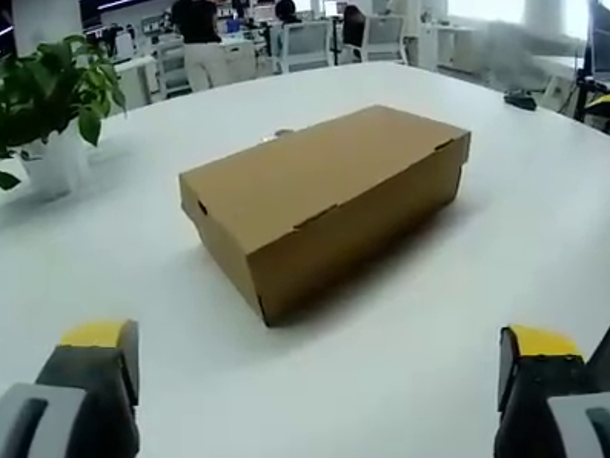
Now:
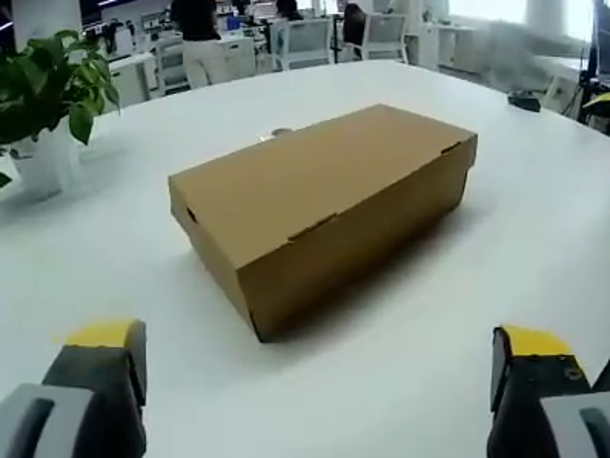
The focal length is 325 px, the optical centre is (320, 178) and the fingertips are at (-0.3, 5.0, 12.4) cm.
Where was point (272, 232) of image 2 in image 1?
[281, 220]
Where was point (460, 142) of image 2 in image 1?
[453, 139]
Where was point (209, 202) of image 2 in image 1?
[219, 196]
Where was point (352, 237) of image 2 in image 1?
[351, 229]
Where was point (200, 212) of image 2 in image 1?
[210, 205]
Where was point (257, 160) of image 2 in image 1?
[261, 159]
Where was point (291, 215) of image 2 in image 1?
[295, 206]
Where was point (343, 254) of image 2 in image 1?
[344, 243]
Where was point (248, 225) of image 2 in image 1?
[258, 214]
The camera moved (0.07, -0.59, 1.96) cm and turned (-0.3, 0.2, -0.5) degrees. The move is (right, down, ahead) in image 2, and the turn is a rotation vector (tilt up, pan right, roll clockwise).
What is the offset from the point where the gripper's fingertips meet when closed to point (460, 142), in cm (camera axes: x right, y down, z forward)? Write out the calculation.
Same point in image 1: (453, 139)
Lens distortion: small
Corrected for the turn = (453, 139) rotated by (0.3, -0.2, 0.5) degrees = (452, 138)
Disparity in x = 452 - 460 = -8 px, too small to triangulate
Depth ≈ 32.1 cm
Right of the camera ≈ 14.8 cm
Down from the camera ≈ -3.8 cm
Offset = (right, down, depth) - fingertips = (14.8, -3.8, 32.1) - (-0.3, 5.0, 12.4) = (15.1, -8.8, 19.7) cm
Between the fingers? no
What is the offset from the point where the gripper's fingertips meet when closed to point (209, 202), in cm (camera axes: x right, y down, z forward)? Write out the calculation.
Same point in image 1: (219, 196)
Lens distortion: small
Corrected for the turn = (219, 196) rotated by (0.3, -0.2, 0.5) degrees = (218, 193)
Disparity in x = 218 - 209 = 9 px, too small to triangulate
Depth ≈ 24.8 cm
Right of the camera ≈ -8.9 cm
Down from the camera ≈ 1.9 cm
Offset = (right, down, depth) - fingertips = (-8.9, 1.9, 24.8) - (-0.3, 5.0, 12.4) = (-8.6, -3.1, 12.4) cm
Between the fingers? no
